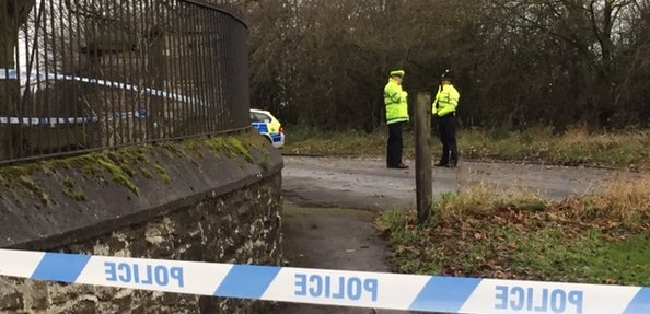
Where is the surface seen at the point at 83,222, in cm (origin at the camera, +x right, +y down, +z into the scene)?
(-113, 31, 348)

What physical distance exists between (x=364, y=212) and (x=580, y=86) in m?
13.2

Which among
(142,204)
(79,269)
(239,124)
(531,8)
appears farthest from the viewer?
(531,8)

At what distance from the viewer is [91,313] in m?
3.61

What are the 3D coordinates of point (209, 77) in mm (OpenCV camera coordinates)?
(-943, -652, 6058)

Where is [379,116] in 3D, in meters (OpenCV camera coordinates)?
(1.88, -1.41, 25.81)

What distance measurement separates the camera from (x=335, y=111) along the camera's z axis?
26366 mm

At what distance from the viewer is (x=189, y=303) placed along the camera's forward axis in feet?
14.9

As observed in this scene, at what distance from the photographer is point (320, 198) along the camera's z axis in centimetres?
1090

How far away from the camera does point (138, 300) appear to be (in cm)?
398

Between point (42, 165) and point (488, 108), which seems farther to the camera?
point (488, 108)

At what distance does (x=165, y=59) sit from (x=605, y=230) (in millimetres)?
5147

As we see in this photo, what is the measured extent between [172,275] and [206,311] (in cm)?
161

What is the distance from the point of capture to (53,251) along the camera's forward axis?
129 inches

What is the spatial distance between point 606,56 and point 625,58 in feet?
2.06

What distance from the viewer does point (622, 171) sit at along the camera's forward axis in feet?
41.8

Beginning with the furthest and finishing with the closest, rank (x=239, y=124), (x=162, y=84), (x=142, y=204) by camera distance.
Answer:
1. (x=239, y=124)
2. (x=162, y=84)
3. (x=142, y=204)

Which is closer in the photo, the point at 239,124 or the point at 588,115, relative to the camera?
the point at 239,124

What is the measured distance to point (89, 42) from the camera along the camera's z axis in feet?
13.9

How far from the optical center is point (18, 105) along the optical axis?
3650 mm

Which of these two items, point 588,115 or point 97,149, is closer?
point 97,149

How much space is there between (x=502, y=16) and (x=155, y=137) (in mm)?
17726

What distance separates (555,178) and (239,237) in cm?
882
